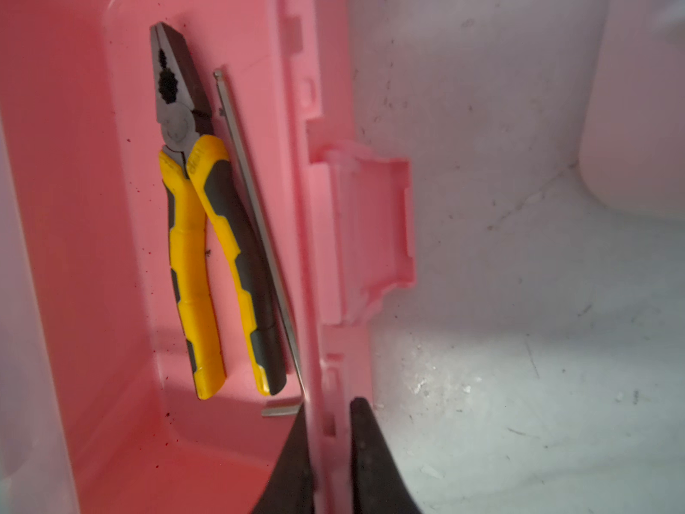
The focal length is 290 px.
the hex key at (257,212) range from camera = 0.143 metres
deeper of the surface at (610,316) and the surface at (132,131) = the surface at (132,131)
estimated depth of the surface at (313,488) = 0.071 metres
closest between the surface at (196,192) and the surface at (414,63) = the surface at (414,63)
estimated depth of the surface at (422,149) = 0.121 metres
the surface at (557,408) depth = 0.120 metres
